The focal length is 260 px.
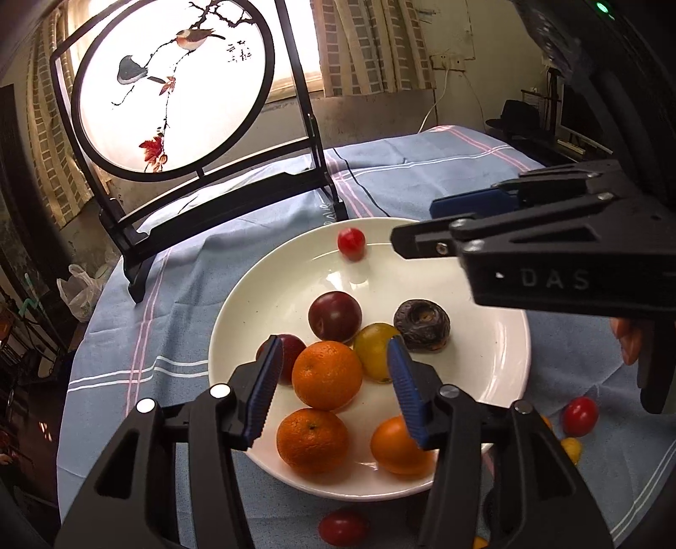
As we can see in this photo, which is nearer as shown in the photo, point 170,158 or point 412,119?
point 170,158

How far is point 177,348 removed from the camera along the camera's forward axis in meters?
0.231

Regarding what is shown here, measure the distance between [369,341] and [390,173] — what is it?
356 millimetres

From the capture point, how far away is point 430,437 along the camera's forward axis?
0.061m

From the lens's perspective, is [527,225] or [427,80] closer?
[527,225]

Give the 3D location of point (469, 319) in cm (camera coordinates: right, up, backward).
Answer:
(11.3, -3.5, -19.6)

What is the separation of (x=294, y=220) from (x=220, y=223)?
11.5 cm

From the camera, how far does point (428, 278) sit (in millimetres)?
238

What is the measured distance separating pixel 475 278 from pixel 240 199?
362mm

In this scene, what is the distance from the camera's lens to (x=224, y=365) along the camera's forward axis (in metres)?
0.186

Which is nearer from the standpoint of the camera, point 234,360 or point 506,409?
point 506,409

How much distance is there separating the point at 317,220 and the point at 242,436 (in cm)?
33.0

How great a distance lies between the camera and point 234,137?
0.299 m

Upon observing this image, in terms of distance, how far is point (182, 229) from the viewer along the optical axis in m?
0.350

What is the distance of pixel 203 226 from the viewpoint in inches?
14.05

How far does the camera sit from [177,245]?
38.7 centimetres

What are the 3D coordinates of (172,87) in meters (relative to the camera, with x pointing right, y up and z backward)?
(-0.210, 0.247, -0.218)
